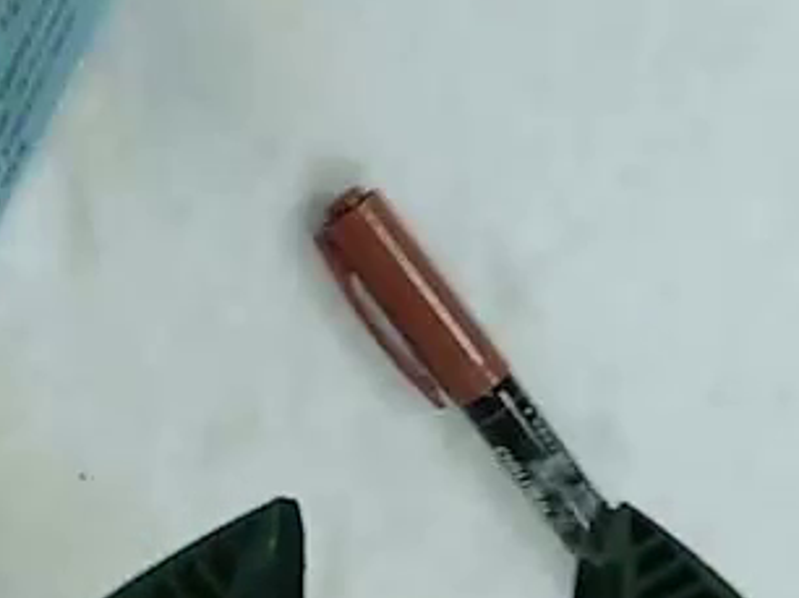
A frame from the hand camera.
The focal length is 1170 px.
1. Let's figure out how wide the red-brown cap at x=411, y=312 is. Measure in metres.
0.018 metres.
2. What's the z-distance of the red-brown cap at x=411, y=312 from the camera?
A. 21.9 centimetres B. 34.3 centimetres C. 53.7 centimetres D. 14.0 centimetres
A
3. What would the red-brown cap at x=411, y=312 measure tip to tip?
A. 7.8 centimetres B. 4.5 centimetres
B
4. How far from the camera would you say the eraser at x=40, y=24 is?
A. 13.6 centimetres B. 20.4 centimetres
B
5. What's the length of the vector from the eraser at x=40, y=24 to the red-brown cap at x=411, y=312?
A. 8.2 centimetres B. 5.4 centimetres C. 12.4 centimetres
A
